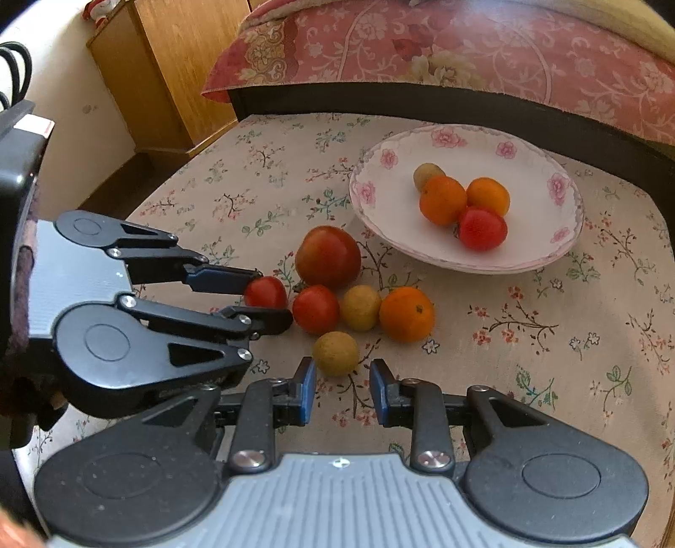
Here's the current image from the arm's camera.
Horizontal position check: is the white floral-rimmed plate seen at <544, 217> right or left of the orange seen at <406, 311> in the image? right
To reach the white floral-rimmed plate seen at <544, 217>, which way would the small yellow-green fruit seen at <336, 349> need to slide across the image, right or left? right
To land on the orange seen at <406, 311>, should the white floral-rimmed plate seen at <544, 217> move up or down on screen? down
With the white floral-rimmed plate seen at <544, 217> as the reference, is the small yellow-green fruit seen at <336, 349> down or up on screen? down
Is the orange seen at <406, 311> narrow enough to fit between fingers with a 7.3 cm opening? yes
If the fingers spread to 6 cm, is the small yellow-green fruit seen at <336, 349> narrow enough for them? yes
